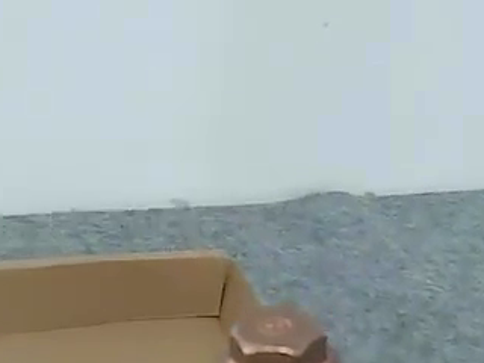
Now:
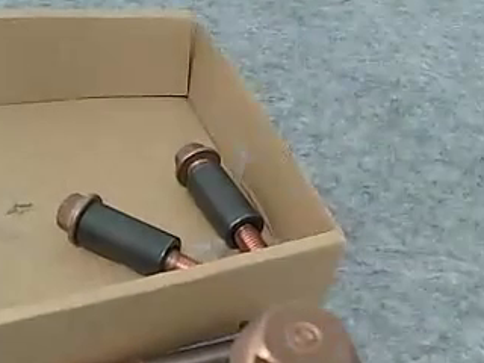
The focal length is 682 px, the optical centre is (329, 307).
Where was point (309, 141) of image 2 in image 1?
hidden
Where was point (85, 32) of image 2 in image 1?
[136, 273]
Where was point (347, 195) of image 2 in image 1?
out of view
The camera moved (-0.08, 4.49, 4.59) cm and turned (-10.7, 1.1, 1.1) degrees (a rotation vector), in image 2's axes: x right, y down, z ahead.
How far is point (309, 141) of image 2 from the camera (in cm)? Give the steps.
In image 1: hidden, so can't triangulate
Estimated depth ≈ 39.7 cm
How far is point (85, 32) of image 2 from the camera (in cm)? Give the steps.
In image 1: (136, 273)
Lens distortion: small
Without the rotation = (136, 273) rotated by (10.7, -1.1, -1.1) degrees = (114, 146)
Parallax in y = 146 - 32 = 114 px
Pixels from centre = 146 - 307 = -161 px
Depth = (focal length × move down - pixels from centre × move ahead) / parallax = (682 × 4.49 - (-161) × 4.59) / 114 = (3062.18 - (-738.99)) / 114 = 3801.17 / 114 = 33.3 cm
